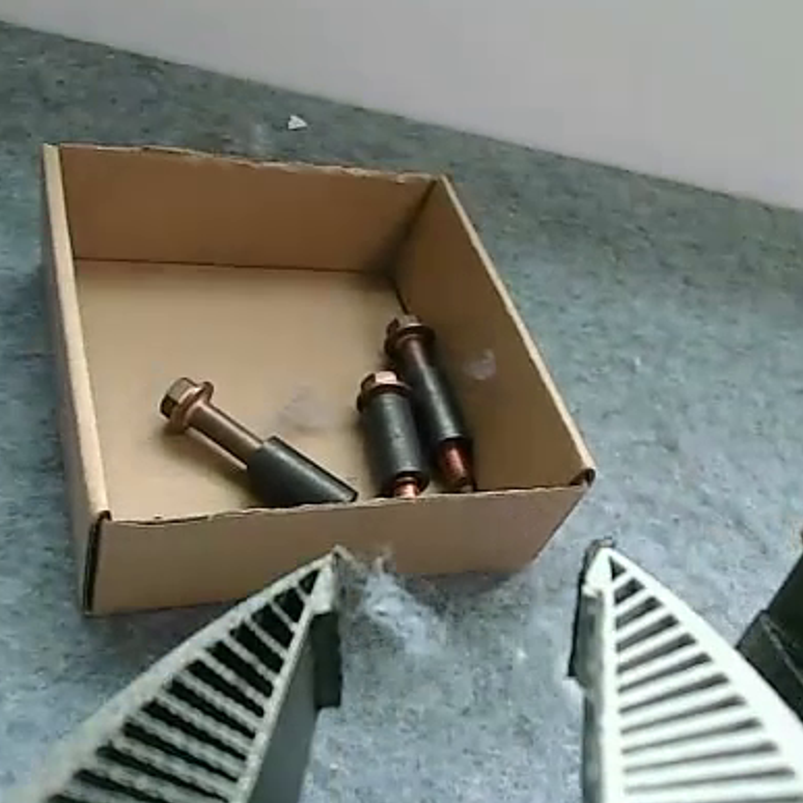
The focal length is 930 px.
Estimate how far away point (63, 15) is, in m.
0.447
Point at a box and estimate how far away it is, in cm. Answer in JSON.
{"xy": [241, 274], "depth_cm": 37.3}
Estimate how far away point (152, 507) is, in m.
0.295
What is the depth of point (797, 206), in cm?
56.6
